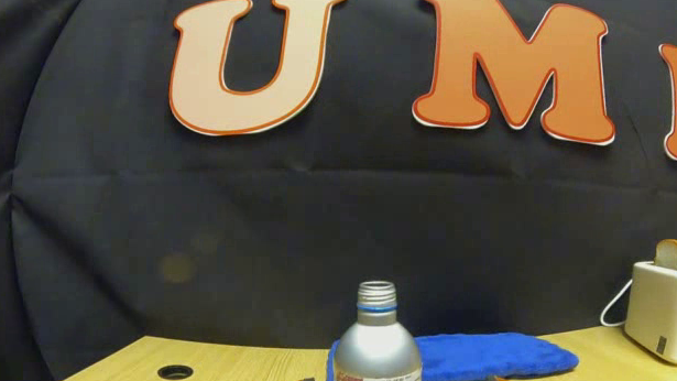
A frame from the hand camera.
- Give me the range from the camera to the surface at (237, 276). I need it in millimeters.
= 521
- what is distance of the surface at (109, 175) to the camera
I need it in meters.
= 0.529
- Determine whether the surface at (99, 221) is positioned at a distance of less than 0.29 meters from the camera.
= No.
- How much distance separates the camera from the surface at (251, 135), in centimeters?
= 51.5
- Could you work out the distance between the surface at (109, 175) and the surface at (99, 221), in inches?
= 3.7
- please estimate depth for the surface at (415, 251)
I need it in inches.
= 20.1
